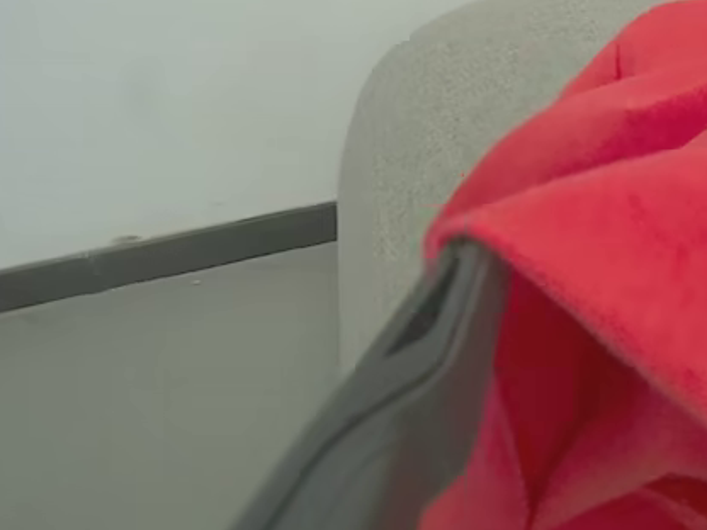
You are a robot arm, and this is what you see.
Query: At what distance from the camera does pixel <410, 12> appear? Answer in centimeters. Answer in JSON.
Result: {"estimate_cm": 74.3}
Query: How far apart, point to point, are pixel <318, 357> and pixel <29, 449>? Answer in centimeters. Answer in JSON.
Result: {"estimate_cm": 25.4}
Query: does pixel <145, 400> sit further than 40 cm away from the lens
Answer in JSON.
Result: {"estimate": true}
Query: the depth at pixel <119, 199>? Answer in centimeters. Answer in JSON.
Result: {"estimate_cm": 88.0}
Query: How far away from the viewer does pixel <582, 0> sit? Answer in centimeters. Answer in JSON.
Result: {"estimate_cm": 42.2}
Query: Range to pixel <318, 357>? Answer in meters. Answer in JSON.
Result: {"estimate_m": 0.835}
